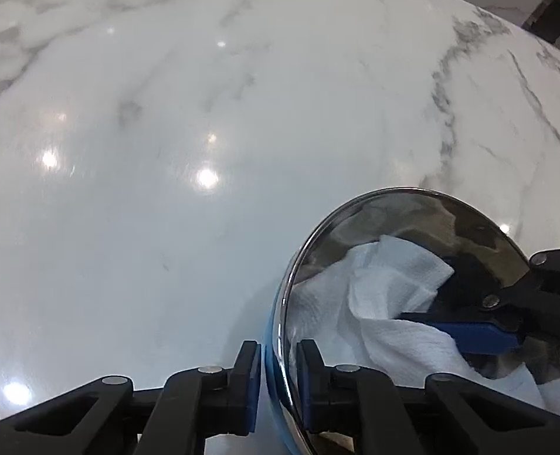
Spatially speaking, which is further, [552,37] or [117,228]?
[552,37]

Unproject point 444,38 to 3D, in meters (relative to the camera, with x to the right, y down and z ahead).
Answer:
(0.160, -0.187, 0.381)

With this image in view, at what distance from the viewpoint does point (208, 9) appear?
29.7 cm

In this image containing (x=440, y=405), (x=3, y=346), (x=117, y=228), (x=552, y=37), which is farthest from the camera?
(x=552, y=37)

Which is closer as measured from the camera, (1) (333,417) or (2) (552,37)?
(1) (333,417)

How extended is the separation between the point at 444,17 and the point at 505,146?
0.175 metres

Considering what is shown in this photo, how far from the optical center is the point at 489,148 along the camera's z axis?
12.53 inches

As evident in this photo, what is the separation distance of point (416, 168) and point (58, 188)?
0.713 feet

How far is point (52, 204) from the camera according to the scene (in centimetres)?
19.6

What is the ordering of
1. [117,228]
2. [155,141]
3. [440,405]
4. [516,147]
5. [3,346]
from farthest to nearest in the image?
1. [516,147]
2. [155,141]
3. [117,228]
4. [3,346]
5. [440,405]

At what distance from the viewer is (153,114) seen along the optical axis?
238 millimetres

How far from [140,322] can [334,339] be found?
3.36 inches

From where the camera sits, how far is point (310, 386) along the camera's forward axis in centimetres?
10.6

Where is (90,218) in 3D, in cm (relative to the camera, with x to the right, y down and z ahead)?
(-9.2, -0.5, 19.9)

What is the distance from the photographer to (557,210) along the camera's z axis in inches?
12.42

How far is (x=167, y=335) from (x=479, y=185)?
0.235 metres

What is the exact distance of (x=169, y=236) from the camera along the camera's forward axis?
0.208m

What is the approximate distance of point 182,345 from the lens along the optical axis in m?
0.186

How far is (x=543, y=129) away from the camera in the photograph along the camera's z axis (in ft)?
1.204

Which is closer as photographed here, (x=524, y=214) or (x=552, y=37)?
(x=524, y=214)

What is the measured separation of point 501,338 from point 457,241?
52mm

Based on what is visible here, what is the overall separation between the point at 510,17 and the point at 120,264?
67.93 inches

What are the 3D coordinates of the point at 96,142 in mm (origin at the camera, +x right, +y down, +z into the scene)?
(-99, -46, 219)
